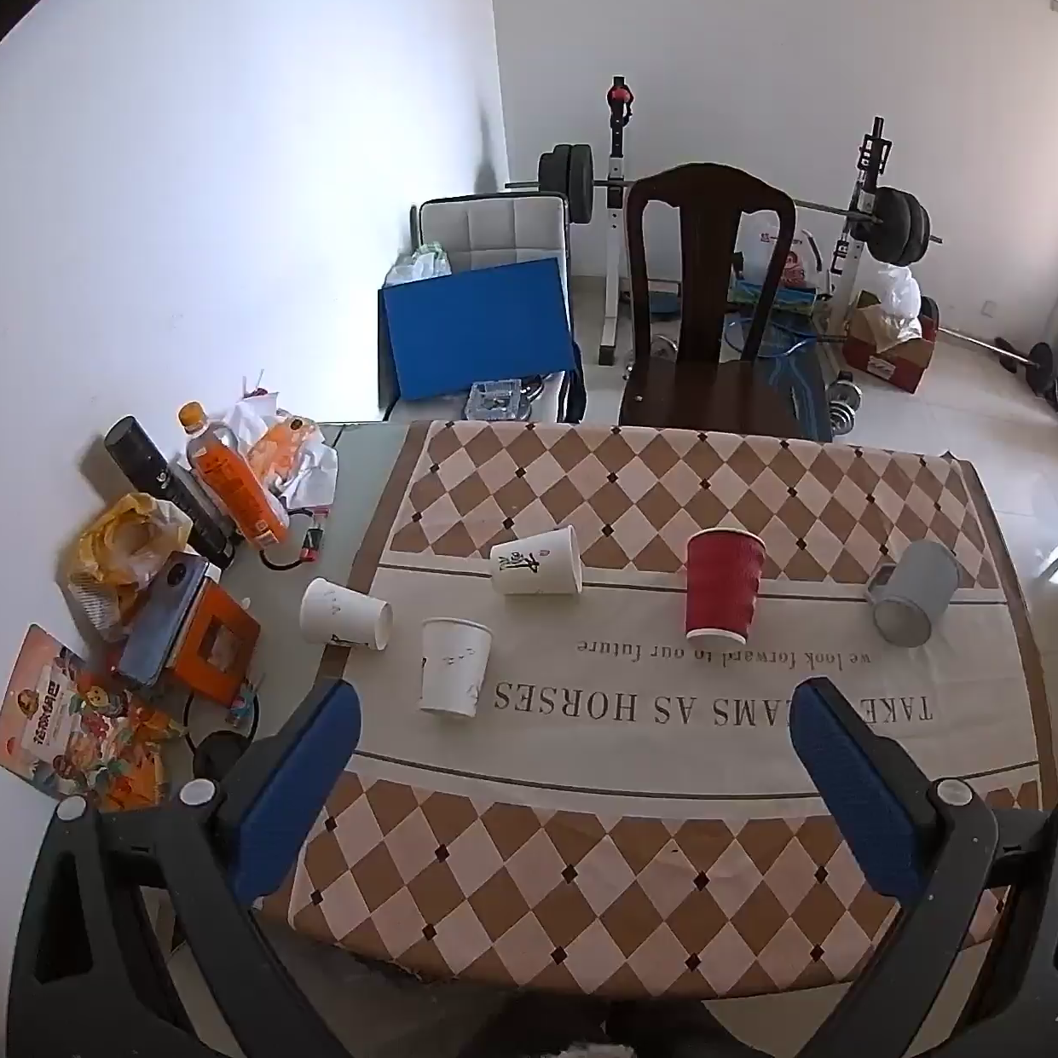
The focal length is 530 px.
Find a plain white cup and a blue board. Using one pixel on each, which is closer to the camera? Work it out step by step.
Plain white cup: at (541, 563), depth: about 53.7 cm
Blue board: at (480, 325), depth: about 117.8 cm
Comparison: 53.7 < 117.8
Closer: plain white cup
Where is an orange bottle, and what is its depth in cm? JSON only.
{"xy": [215, 455], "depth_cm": 49.2}
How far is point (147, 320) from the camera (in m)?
0.46
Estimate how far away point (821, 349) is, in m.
2.04
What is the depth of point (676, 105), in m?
1.56
